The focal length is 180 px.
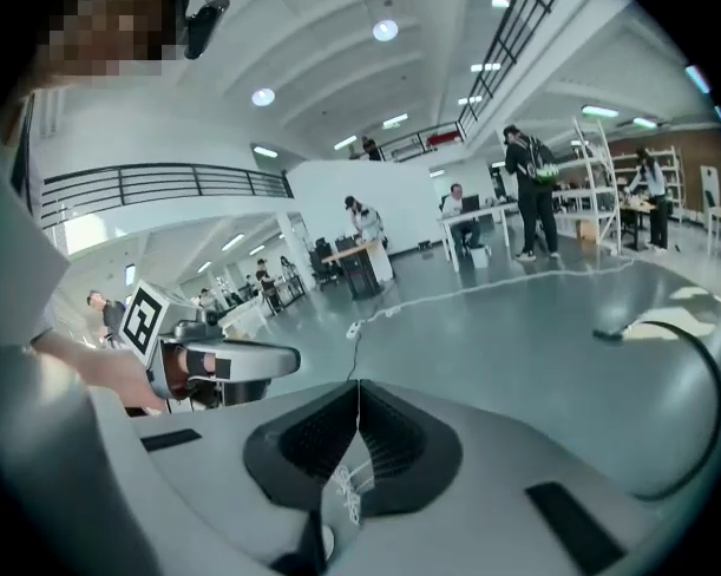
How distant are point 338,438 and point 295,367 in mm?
84

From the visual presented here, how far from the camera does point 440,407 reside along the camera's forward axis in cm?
6.5

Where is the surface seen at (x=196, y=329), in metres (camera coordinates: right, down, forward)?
(-0.183, 0.046, 0.154)

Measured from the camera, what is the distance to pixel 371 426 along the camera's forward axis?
0.300 feet

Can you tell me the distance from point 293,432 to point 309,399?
0.94 inches

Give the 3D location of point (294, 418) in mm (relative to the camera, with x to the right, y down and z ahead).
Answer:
(-26, 51, 58)

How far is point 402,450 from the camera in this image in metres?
0.06

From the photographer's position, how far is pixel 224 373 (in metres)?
0.12

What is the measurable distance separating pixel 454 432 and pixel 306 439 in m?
0.06

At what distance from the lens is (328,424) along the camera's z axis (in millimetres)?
73

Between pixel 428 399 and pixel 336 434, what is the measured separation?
0.05 m

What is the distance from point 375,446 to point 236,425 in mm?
79

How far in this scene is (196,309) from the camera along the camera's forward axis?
0.560 ft

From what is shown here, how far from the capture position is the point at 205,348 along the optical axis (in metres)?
0.12

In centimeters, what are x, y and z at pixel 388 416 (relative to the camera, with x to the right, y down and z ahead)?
(1.4, 6.2, 7.4)

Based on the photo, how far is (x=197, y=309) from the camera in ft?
0.56

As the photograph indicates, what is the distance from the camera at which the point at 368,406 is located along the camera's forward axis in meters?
0.09

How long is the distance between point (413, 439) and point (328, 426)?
41 mm
